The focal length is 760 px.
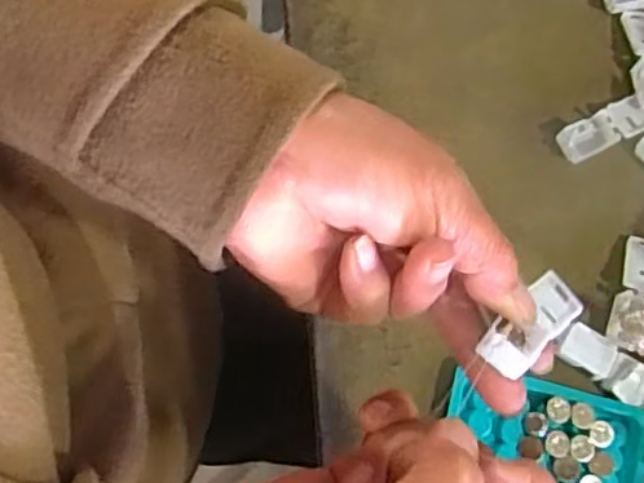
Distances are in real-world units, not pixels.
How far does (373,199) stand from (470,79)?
165 mm

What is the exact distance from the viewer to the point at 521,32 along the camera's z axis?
385 millimetres

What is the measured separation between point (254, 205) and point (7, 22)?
91 mm

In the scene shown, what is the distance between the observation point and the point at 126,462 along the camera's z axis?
1.195 feet

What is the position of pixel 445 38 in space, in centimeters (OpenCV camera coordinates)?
(6.1, -10.1, 37.8)

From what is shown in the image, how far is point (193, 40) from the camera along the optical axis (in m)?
0.23

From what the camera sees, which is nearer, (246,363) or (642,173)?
(642,173)

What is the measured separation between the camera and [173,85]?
23.0 cm

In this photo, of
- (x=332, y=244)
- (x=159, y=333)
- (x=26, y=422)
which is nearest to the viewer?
(x=26, y=422)

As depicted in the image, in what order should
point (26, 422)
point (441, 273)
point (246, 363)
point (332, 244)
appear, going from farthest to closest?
point (246, 363) → point (332, 244) → point (441, 273) → point (26, 422)

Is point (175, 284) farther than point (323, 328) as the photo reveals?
Yes

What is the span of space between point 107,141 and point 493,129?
20.4 cm

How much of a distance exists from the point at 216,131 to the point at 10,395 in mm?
93

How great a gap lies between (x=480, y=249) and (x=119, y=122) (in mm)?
121

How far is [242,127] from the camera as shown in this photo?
0.22m

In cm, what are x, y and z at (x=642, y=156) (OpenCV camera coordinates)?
(15.9, -4.2, 37.6)

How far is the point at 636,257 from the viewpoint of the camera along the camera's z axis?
1.182ft

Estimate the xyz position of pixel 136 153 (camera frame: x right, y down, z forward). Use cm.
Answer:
(-5.7, -2.7, 23.5)

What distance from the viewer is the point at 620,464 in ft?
1.10

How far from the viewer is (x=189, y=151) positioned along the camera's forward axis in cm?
22.9

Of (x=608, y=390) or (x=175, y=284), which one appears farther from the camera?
(x=175, y=284)

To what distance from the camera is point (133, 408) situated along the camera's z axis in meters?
0.38
